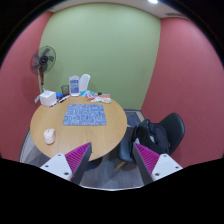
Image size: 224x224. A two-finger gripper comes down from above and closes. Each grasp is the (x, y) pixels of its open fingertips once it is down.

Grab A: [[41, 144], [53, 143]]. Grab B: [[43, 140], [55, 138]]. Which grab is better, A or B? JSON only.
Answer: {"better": "B", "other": "slips"}

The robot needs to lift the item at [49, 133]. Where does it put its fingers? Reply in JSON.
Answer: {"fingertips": [[43, 138], [55, 134]]}

